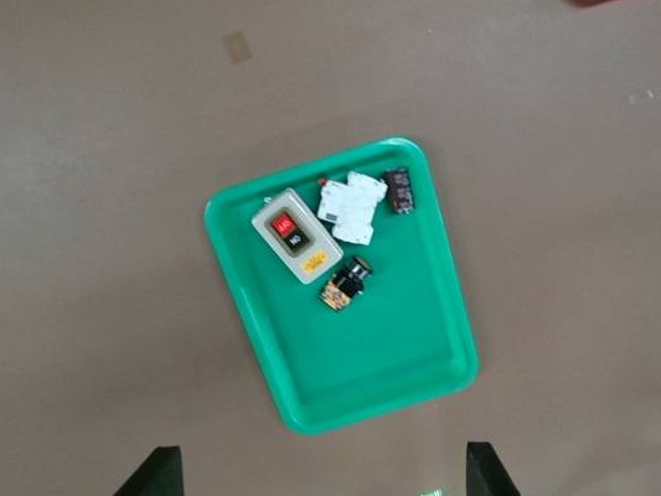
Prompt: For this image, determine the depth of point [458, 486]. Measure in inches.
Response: 26.4 inches

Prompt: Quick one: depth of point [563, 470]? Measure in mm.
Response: 669 millimetres

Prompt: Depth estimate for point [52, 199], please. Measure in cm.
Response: 57.4 centimetres

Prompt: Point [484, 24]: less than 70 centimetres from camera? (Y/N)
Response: Y

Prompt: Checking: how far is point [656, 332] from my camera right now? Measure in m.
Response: 0.624 metres

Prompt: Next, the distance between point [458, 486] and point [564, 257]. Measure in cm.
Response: 36.3 centimetres

